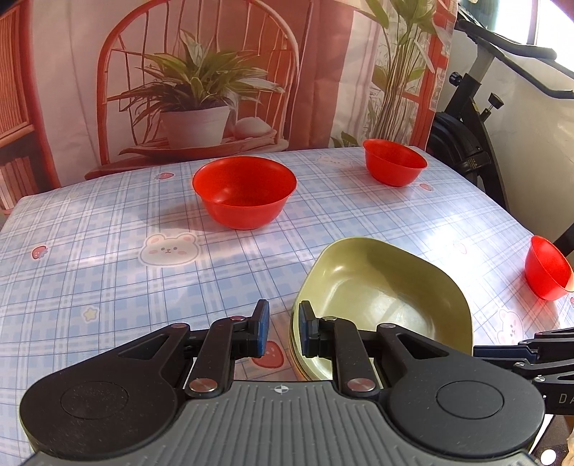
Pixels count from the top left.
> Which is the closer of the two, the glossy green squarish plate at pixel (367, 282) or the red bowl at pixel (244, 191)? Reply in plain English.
The glossy green squarish plate is closer.
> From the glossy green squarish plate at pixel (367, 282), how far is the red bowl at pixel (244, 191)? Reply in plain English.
Around 20 centimeters, point to point.
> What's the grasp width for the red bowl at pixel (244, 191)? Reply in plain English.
I'd estimate 11 centimeters.
